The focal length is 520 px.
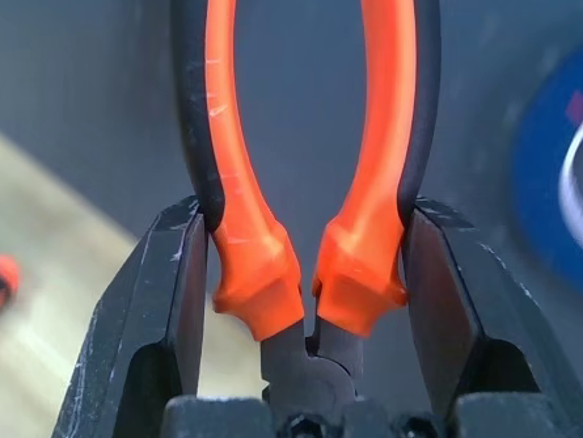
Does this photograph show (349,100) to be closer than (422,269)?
No

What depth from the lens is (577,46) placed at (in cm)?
18.8

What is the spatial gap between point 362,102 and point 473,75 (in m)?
0.050

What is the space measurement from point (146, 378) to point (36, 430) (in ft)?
0.729

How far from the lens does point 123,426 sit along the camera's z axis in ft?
0.252

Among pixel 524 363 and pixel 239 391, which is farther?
pixel 239 391

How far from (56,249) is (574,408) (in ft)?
1.108

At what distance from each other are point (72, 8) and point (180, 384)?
0.933 ft

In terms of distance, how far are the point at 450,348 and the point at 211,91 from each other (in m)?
0.073

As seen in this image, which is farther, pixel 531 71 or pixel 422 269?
pixel 531 71

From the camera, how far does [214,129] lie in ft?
0.383

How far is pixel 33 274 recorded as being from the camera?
1.085ft

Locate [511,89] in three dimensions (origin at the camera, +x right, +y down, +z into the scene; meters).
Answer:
(0.086, -0.051, 0.204)

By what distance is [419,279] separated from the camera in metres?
0.123

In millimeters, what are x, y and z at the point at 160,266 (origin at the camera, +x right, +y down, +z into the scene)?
(-26, 9, 104)

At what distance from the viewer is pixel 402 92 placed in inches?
4.58

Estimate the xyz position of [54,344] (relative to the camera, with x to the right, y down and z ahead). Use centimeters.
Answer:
(-13.9, 7.3, 30.2)

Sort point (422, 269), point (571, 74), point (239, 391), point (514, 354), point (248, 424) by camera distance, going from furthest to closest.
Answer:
point (239, 391)
point (571, 74)
point (422, 269)
point (514, 354)
point (248, 424)

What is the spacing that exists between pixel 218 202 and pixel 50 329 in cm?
23.5

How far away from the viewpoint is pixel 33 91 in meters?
0.352

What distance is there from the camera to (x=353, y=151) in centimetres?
24.9

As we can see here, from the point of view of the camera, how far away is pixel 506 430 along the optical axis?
0.228ft

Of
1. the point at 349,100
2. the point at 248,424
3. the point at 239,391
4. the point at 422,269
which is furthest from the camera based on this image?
the point at 239,391
